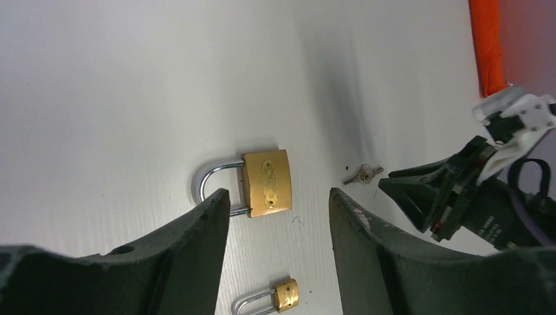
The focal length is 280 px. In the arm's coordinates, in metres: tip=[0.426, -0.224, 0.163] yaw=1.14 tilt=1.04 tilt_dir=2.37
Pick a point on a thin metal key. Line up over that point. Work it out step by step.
Thin metal key: pixel (367, 172)
Spot straight below the gripper: (205, 186)
Gap right in the picture: about 0.223 m
Gap up in the picture: about 0.015 m
Picture right, in the arm's axes = (cos(yaw), sin(yaw)) = (cos(1.14), sin(1.14)) = (0.418, 0.909)
Picture up, in the arm's axes = (-sin(yaw), cos(yaw)) = (-0.909, 0.418)
Move = gap right * picture right + gap up * picture up = 0.223 * (0.418, 0.909) + 0.015 * (-0.909, 0.418) = (0.080, 0.209) m
New position = tip + move = (0.426, -0.224) + (0.080, 0.209) = (0.506, -0.015) m
Length of the move = sqrt(0.080^2 + 0.209^2) = 0.224 m
Lined up to begin with (within 0.02 m)? 0.224 >= 0.02, so no
